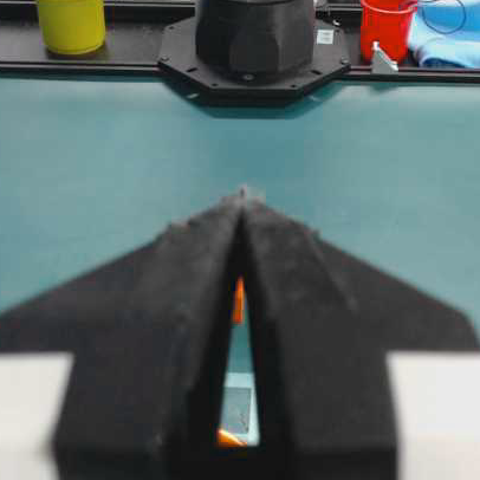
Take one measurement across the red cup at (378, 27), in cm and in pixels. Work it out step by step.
Actual size ≈ 5.0 cm
Edge pixels: (361, 27), (409, 27)
Size in the image = 409 - 361 = 48 px
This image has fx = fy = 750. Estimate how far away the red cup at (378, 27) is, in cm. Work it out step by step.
Depth = focal length × actual size / size in the image = 750 × 5.0 / 48 = 78.1 cm
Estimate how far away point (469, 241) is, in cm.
55.3
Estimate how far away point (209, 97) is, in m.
0.728
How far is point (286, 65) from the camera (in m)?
0.697
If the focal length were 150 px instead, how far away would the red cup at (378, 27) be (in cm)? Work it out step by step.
Depth = focal length × actual size / size in the image = 150 × 5.0 / 48 = 15.6 cm
